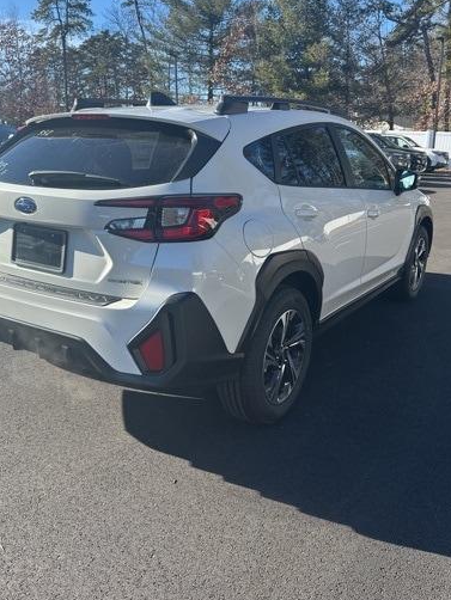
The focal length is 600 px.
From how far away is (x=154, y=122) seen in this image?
10.1 feet

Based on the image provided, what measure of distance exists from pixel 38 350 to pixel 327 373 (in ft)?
6.86

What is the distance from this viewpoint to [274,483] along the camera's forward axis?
301 centimetres

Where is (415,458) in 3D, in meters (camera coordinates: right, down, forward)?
(1.02, 0.85, 3.24)

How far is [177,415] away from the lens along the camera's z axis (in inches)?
143

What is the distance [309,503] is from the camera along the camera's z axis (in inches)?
112

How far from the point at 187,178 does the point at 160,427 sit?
58.9 inches

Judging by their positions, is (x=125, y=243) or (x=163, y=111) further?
(x=163, y=111)

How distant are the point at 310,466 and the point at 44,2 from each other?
4793 centimetres

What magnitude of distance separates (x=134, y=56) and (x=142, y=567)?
4711 centimetres

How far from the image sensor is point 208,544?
2572 millimetres

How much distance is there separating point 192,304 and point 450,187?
820 inches

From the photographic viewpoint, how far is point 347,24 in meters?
36.7

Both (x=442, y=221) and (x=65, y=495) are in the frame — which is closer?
(x=65, y=495)

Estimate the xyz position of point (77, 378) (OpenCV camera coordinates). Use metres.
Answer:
(-1.01, 0.53, 4.09)

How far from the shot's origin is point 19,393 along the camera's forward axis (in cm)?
386

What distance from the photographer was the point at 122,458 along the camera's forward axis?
3.18m

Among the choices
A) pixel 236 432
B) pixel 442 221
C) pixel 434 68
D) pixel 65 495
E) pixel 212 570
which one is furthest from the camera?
pixel 434 68

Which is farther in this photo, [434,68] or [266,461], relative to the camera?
[434,68]

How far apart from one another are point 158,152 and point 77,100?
4.40ft

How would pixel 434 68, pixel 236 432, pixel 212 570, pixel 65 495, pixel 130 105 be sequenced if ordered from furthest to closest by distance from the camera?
pixel 434 68, pixel 130 105, pixel 236 432, pixel 65 495, pixel 212 570

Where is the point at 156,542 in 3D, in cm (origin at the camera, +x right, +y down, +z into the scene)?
(-30, 103, 258)

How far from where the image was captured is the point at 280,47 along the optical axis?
32.0m
